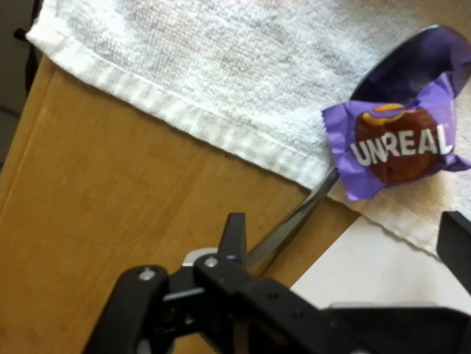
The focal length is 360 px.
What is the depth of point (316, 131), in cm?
18.0
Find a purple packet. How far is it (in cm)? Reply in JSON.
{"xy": [391, 138], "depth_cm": 14.5}
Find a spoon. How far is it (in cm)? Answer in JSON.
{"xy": [437, 52], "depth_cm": 14.6}
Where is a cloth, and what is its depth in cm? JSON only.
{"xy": [234, 67], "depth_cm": 17.3}
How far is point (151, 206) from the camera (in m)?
0.20
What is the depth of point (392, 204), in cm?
19.2
